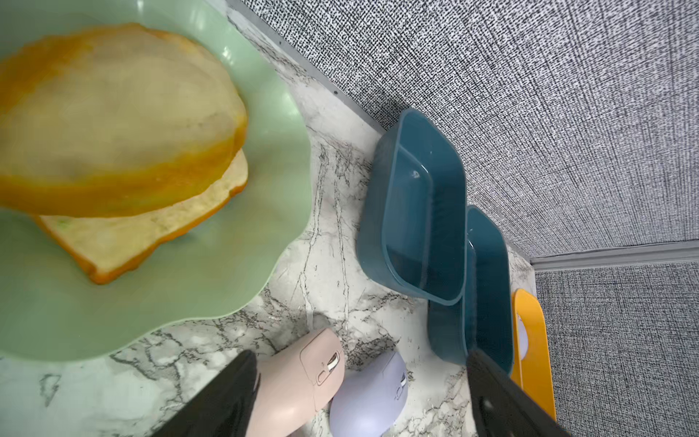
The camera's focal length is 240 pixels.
If someone looks at this photo as it is, which side, left or right, should they search for the green plate seen at <66, 319>?
left
From the camera's view, which side of the gripper is the pink mouse seen at <302, 375> on, right or left?
left
Would a gripper nudging the green plate seen at <66, 319> straight to the image's closest side edge push it right or left?
left
